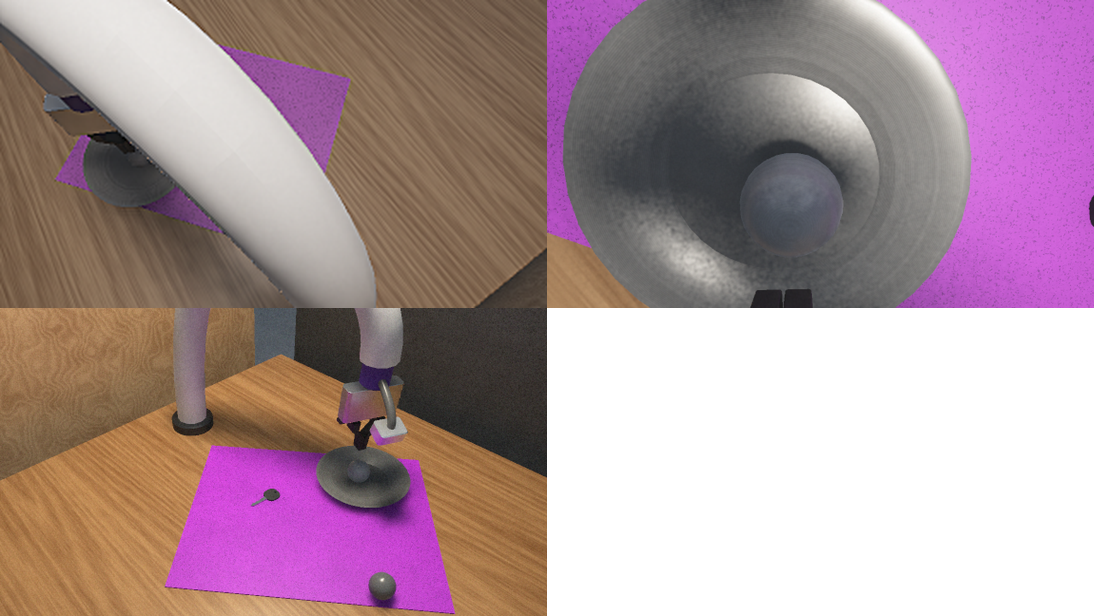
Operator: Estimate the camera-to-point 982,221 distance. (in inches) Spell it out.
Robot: seven inches
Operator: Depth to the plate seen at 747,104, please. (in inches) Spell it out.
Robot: six inches
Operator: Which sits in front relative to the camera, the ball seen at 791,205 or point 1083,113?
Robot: the ball seen at 791,205
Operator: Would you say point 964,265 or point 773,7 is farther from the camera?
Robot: point 964,265
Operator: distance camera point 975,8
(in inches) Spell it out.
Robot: six inches
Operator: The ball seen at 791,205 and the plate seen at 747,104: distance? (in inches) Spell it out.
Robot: two inches
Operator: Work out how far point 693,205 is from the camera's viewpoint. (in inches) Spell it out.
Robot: six inches
